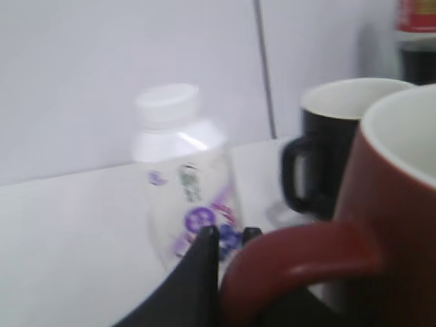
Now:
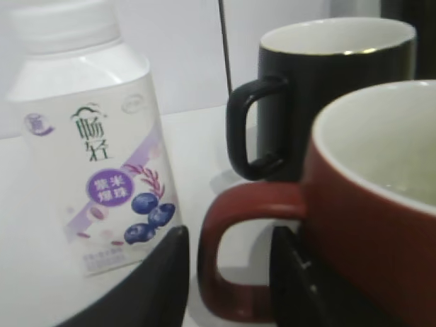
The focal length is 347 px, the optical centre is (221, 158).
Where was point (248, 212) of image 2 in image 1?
moved
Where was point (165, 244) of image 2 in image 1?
on the gripper
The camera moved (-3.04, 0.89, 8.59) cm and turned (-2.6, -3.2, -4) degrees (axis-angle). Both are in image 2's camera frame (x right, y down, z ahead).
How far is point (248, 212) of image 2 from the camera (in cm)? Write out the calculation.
Same point in image 1: it moved, so can't triangulate
Depth: about 9.7 cm
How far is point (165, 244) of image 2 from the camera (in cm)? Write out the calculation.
Same point in image 1: it moves with the camera, so can't triangulate
Depth: about 10.1 cm
